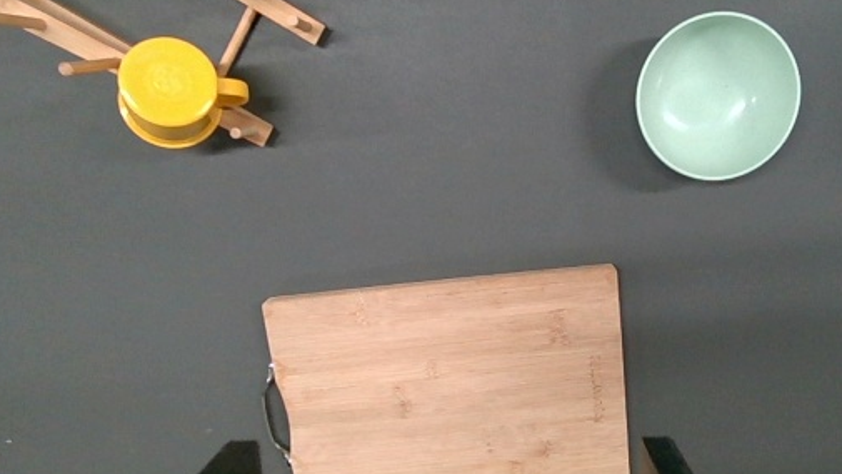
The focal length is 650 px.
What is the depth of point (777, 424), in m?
0.642
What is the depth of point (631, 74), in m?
0.573
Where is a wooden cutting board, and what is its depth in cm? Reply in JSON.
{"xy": [452, 396], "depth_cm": 61.9}
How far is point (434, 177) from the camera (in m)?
0.591
